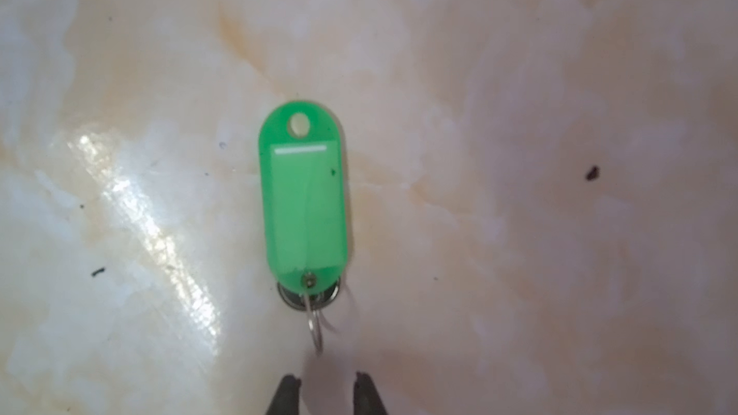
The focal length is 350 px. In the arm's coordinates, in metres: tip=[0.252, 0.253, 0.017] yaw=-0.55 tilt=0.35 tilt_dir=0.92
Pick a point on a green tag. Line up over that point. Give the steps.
Green tag: pixel (298, 152)
Where the gripper would land: (319, 372)
Error right in the image ≈ -0.006 m
Error up in the image ≈ 0.061 m
Image right, in the arm's axes = (cos(yaw), sin(yaw)) = (cos(-0.55), sin(-0.55)) = (0.853, -0.523)
Image up, in the arm's axes = (-sin(yaw), cos(yaw)) = (0.523, 0.853)
Move = error right × image right + error up × image up = -0.006 × (0.853, -0.523) + 0.061 × (0.523, 0.853) = (0.027, 0.055) m
Goal = tip + move = (0.252, 0.253) + (0.027, 0.055) = (0.279, 0.308) m
Length of the move = √(0.027² + 0.055²) = 0.061 m
Lined up before the move (within 0.02 m)? 0.061 ≥ 0.02, so no
